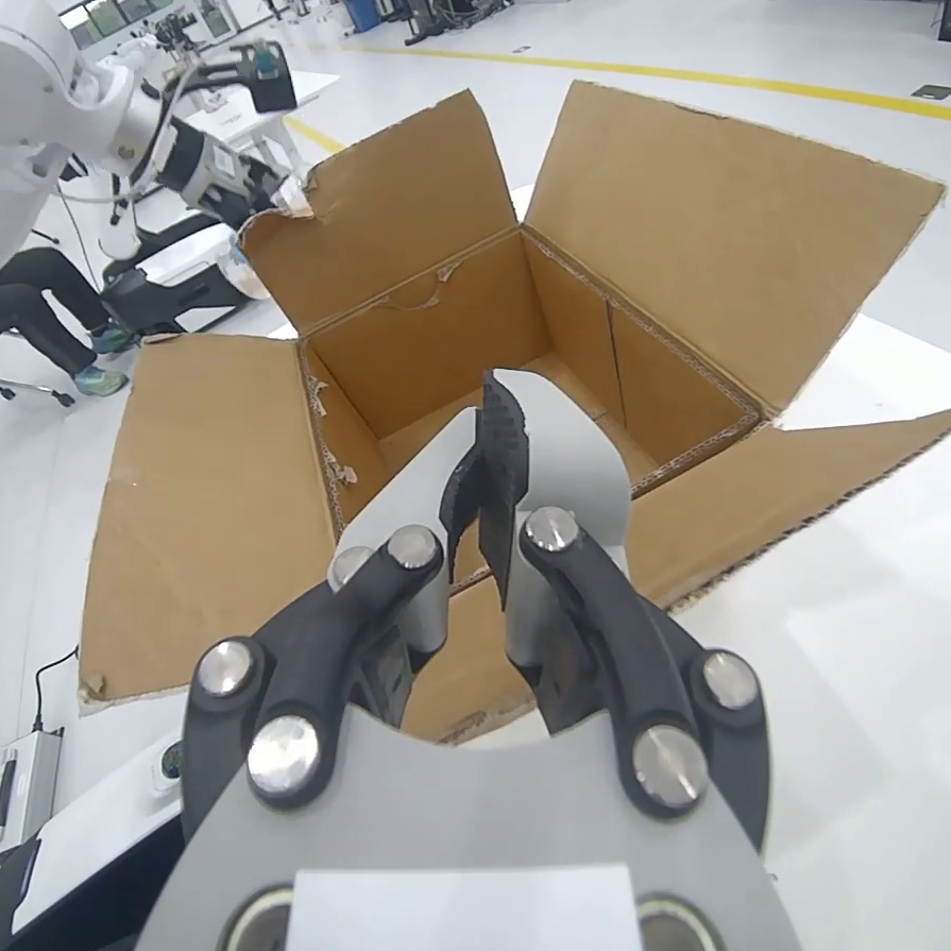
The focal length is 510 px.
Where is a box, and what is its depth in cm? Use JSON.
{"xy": [675, 277], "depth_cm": 31.7}
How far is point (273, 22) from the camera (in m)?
6.126
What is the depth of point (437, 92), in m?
3.486
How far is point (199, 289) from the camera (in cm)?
216.4
